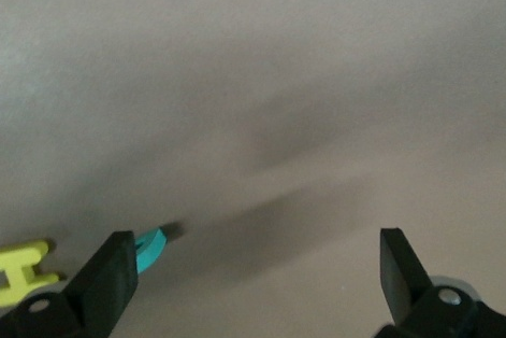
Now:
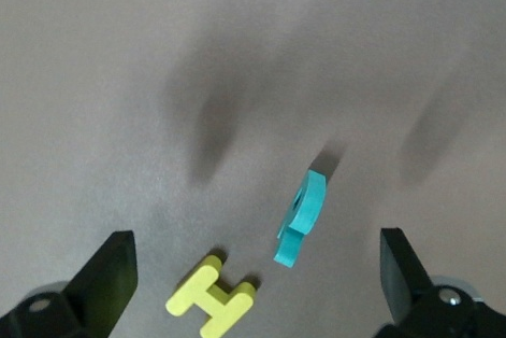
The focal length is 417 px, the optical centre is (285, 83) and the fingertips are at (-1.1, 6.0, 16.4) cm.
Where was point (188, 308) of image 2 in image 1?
out of view
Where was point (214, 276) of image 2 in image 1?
[35, 258]
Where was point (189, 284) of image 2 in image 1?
[10, 256]
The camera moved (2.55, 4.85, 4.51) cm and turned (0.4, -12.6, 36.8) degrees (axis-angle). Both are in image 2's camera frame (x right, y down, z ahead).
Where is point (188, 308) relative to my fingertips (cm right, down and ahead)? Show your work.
Same point in image 1: out of view, so can't triangulate
Depth by eye ≈ 19.6 cm
Right of the camera = (x - centre x) * depth / focal length = (188 - 285) * 19.6 / 417 = -4.6 cm
Down from the camera = (y - centre y) * depth / focal length = (308 - 83) * 19.6 / 417 = 10.6 cm
From the fingertips = (right, down, depth) - fingertips = (-4.6, 10.6, 19.6) - (-1.1, 6.0, 16.4) = (-3.5, 4.6, 3.2) cm
Would the fingertips close on that exact spot? no
